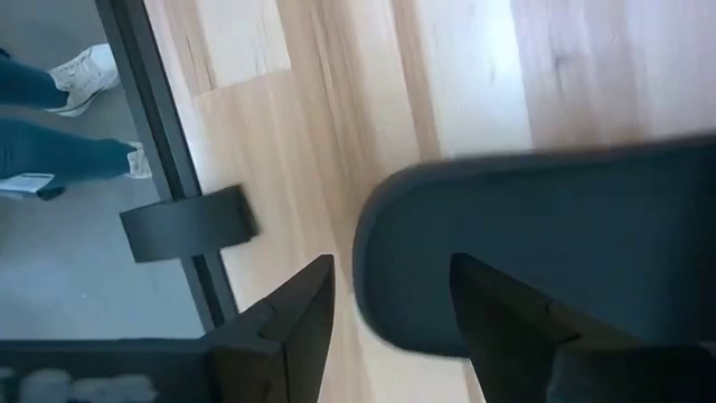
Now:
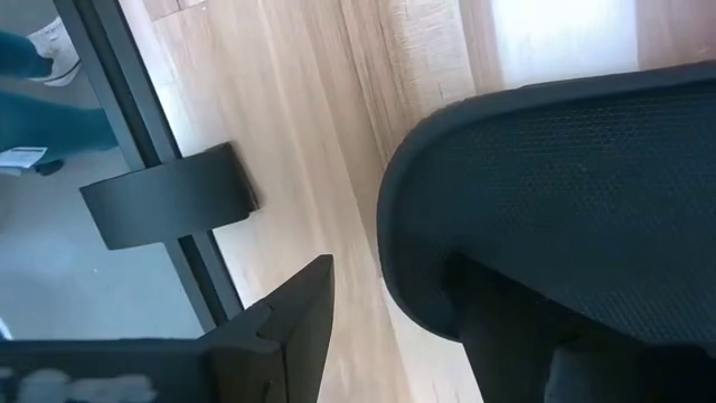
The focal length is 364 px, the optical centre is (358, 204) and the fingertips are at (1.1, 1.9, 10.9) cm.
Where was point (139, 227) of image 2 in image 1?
[167, 243]
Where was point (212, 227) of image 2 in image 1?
[220, 247]
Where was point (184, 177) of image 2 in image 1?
[203, 209]
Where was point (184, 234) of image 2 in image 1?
[198, 253]
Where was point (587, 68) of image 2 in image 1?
[497, 146]
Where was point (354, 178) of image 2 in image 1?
[332, 217]
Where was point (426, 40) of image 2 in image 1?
[385, 118]
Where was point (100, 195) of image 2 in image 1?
[135, 219]
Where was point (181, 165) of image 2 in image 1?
[203, 200]
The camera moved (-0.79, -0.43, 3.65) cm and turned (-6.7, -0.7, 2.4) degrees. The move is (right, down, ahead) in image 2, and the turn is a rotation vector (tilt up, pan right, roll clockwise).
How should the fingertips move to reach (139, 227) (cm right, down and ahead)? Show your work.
Match in image 1: (167, 243)
Lens distortion: small
Without the rotation = (167, 243) rotated by (6.7, 0.7, -2.4) degrees = (175, 208)
Disparity in x = 175 − 139 = 36 px
Pixels from centre = 175 − 358 = -183 px
Depth = (focal length × move right − pixels from centre × move ahead) ÷ disparity = (364 × (-0.79) − (-183) × 3.65) ÷ 36 = (-287.56 − (-667.95)) ÷ 36 = 380.39 ÷ 36 = 10.6 cm
Right of the camera = (x − centre x) × depth ÷ focal length = (139 − 358) × 10.6 ÷ 364 = -6.4 cm
Down from the camera = (y − centre y) × depth ÷ focal length = (227 − 204) × 10.6 ÷ 364 = 0.7 cm
Offset = (right, down, depth) − fingertips = (-6.4, 0.7, 10.6) − (1.1, 1.9, 10.9) = (-7.5, -1.2, -0.3) cm
Between the fingers? no
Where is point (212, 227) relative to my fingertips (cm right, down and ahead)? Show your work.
Match in image 1: (220, 247)
Lens distortion: small
Without the rotation = (220, 247) rotated by (6.7, 0.7, -2.4) degrees = (227, 210)
Disparity in y = 210 − 227 = -17 px
Pixels from centre = 210 − 204 = 6 px
Depth = (focal length × move down − pixels from centre × move ahead) ÷ disparity = (364 × (-0.43) − 6 × 3.65) ÷ (-17) = (-156.52 − 21.9) ÷ (-17) = -178.42 ÷ (-17) = 10.5 cm
Right of the camera = (x − centre x) × depth ÷ focal length = (212 − 358) × 10.5 ÷ 364 = -4.2 cm
Down from the camera = (y − centre y) × depth ÷ focal length = (227 − 204) × 10.5 ÷ 364 = 0.7 cm
Offset = (right, down, depth) − fingertips = (-4.2, 0.7, 10.5) − (1.1, 1.9, 10.9) = (-5.3, -1.2, -0.4) cm
Between the fingers? no
